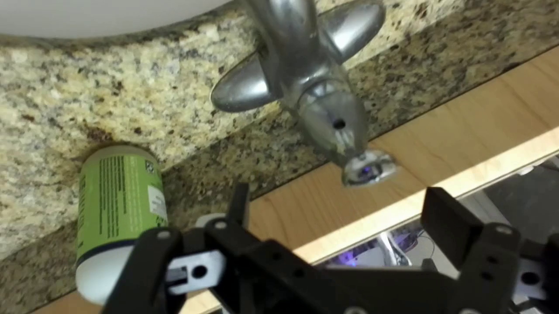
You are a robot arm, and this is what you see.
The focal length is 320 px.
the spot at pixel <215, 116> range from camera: 11.4 inches
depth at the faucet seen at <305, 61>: 7.6 inches
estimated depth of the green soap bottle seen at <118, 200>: 9.4 inches
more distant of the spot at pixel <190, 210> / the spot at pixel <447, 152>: the spot at pixel <190, 210>
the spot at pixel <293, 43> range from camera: 6.8 inches
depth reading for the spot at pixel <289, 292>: 3.1 inches
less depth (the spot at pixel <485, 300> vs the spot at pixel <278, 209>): the spot at pixel <485, 300>
